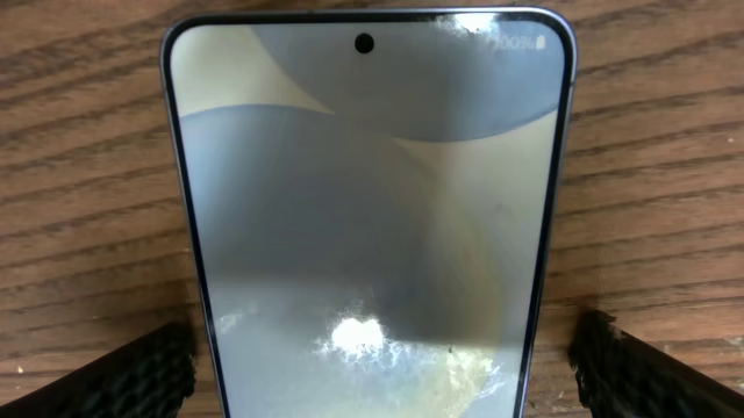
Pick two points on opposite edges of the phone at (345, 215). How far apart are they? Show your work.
Real size: about 7.8 cm
Opposite edges: (188, 219), (551, 211)
Size in the image = sqrt((551 - 188)^2 + (219 - 211)^2) = 363 px
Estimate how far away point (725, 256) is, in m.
0.089
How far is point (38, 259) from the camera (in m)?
0.091
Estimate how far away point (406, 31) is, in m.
0.068
